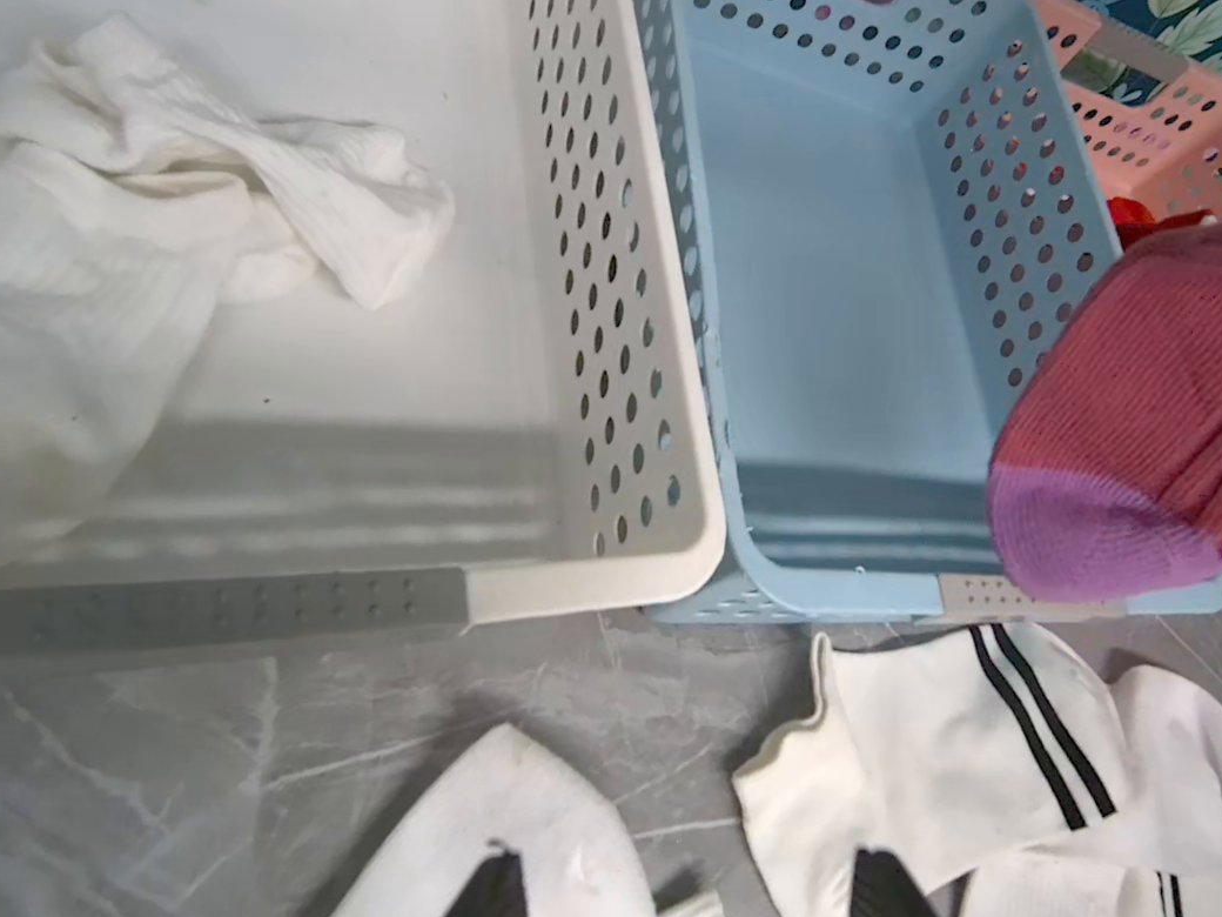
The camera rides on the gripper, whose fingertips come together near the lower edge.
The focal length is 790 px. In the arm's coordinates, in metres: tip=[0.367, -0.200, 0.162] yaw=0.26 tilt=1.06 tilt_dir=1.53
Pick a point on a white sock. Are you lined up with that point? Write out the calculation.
White sock: at (509, 801)
Spot straight below the gripper: (442, 909)
Error right in the image ~ 0.009 m
Error up in the image ~ 0.022 m
Image right, in the arm's axes = (cos(yaw), sin(yaw)) = (cos(0.26), sin(0.26)) = (0.966, 0.257)
Image up, in the arm's axes = (-sin(yaw), cos(yaw)) = (-0.257, 0.966)
Move = error right * image right + error up * image up = 0.009 * (0.966, 0.257) + 0.022 * (-0.257, 0.966) = (0.003, 0.024) m
New position = tip + move = (0.367, -0.200) + (0.003, 0.024) = (0.370, -0.176) m
Length of the move = sqrt(0.003**2 + 0.024**2) = 0.024 m
Lined up (within 0.02 m)? 0.024 >= 0.02, so no
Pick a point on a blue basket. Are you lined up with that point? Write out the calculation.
Blue basket: at (893, 218)
Spot straight below the gripper: (442, 909)
Error right in the image ~ 0.181 m
Error up in the image ~ 0.294 m
Image right, in the arm's axes = (cos(yaw), sin(yaw)) = (cos(0.26), sin(0.26)) = (0.966, 0.257)
Image up, in the arm's axes = (-sin(yaw), cos(yaw)) = (-0.257, 0.966)
Move = error right * image right + error up * image up = 0.181 * (0.966, 0.257) + 0.294 * (-0.257, 0.966) = (0.099, 0.331) m
New position = tip + move = (0.367, -0.200) + (0.099, 0.331) = (0.466, 0.131) m
Length of the move = sqrt(0.099**2 + 0.331**2) = 0.345 m
Lined up (within 0.02 m)? 0.345 >= 0.02, so no
